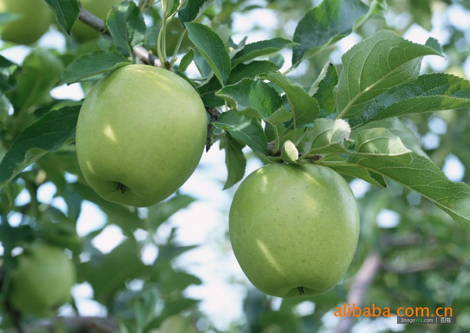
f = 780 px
Along the camera's viewing axis, the spot at column 14, row 231 is 27 inches out.
Along the camera's viewing axis, the green apple @ column 140, row 135 is 16 inches out.
The green apple @ column 140, row 135 and the twig @ column 103, row 30 sit about 7 inches from each other.
The green leaf @ column 378, row 69 appears at a camera distance of 17 inches.
Along the optical axis, the spot at column 53, row 284 is offset behind the twig @ column 103, row 30 by 9 inches.
The estimated distance from the green leaf @ column 378, row 69 to the apple on branch @ column 293, row 228 is 4 inches.
Between the spot at column 448, row 197 and the spot at column 353, row 8, the distance is 6 inches.
